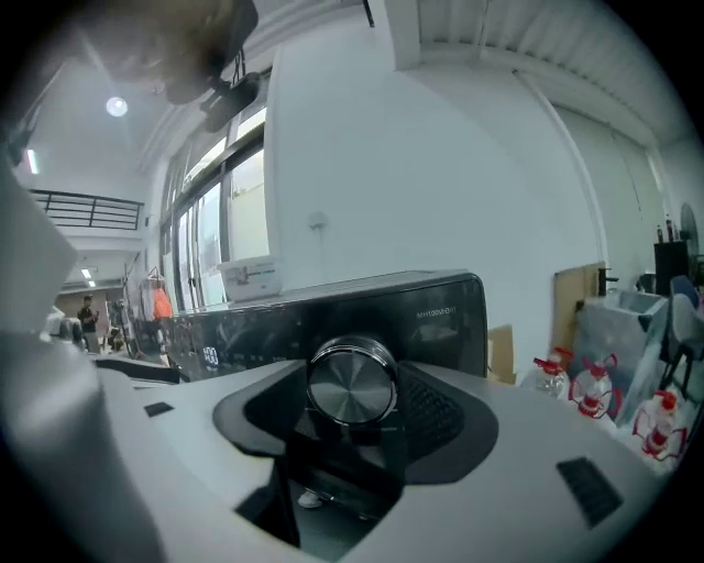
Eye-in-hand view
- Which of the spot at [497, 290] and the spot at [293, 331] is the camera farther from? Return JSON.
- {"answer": "spot at [497, 290]"}
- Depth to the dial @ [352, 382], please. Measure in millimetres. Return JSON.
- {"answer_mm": 109}
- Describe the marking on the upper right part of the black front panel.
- There is a line of small, pale lettering that appears mirrored.
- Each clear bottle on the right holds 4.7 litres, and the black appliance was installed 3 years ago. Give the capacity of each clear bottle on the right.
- Each clear bottle holds 4.7 litres.
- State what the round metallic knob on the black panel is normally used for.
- Selecting a setting or programme
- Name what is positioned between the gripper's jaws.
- A round silver knob
